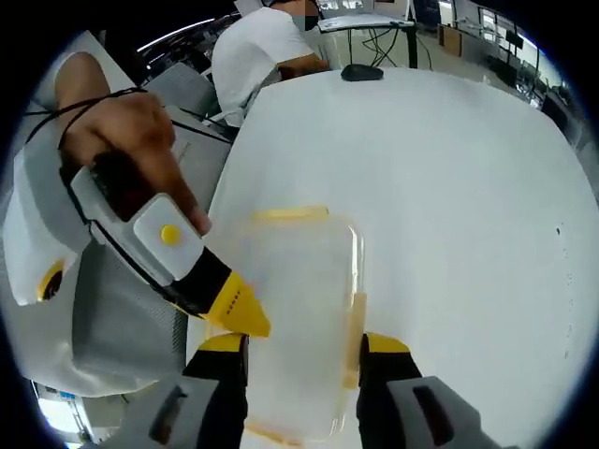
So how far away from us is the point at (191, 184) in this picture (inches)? 11.6 inches.
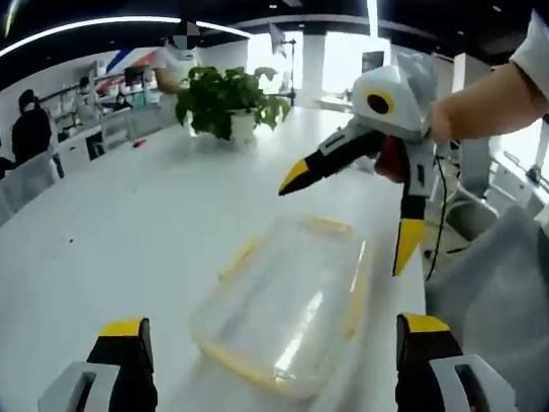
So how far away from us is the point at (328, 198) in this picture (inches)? 16.6 inches.
